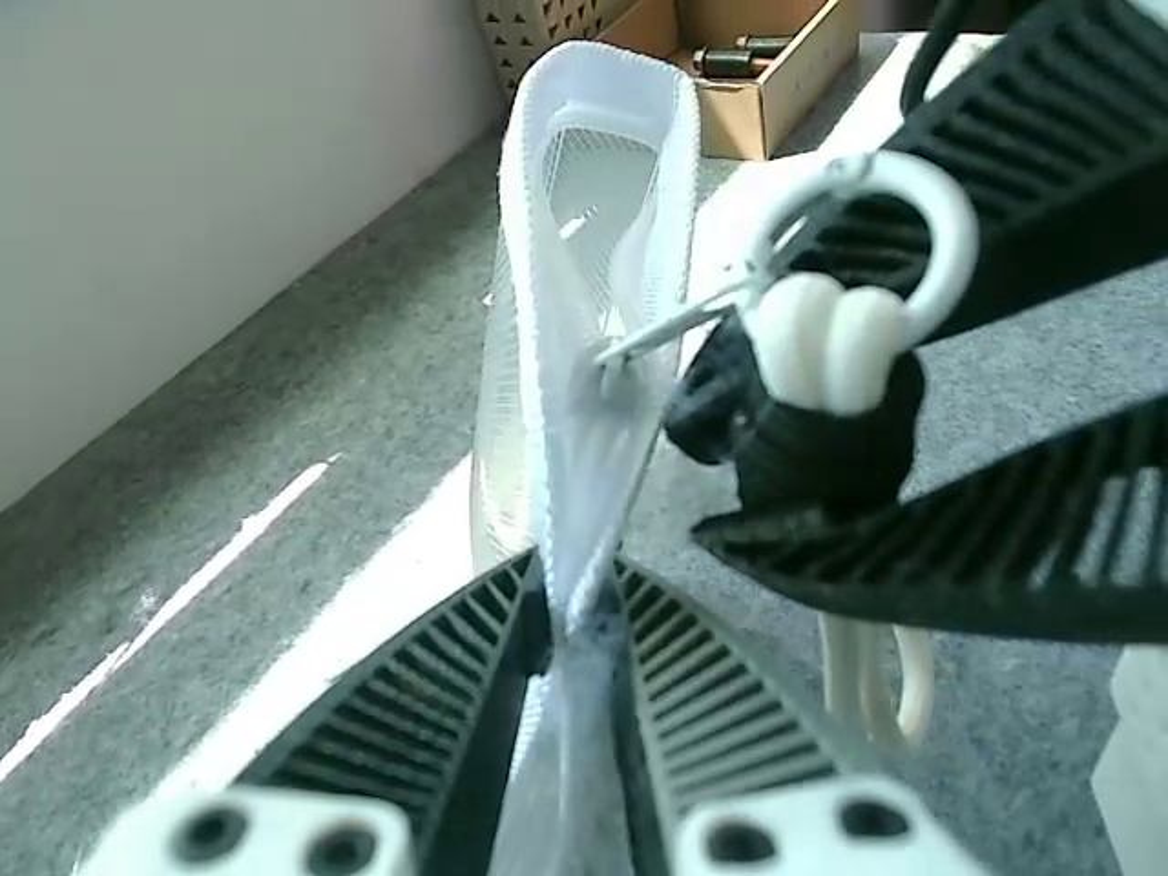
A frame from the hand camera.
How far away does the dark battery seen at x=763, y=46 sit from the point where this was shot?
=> 58.9 cm
